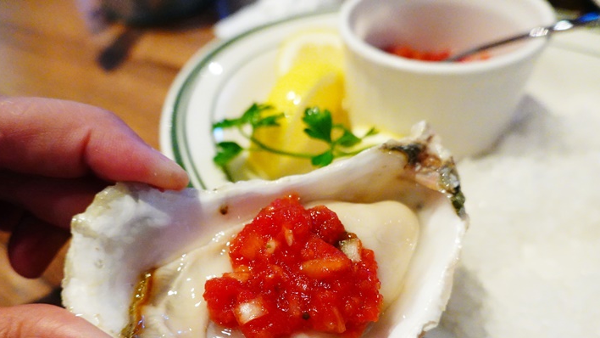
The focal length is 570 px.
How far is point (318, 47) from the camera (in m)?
0.218
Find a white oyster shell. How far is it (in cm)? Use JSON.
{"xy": [198, 216], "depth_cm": 13.8}
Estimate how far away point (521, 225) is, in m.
0.177
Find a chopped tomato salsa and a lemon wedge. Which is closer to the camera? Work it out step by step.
Chopped tomato salsa: pixel (296, 277), depth ≈ 12.2 cm
Lemon wedge: pixel (297, 95), depth ≈ 19.4 cm
Depths: 12.2 < 19.4
Closer: chopped tomato salsa
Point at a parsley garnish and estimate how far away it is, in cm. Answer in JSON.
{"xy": [271, 120], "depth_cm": 18.7}
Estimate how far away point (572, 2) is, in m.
0.275
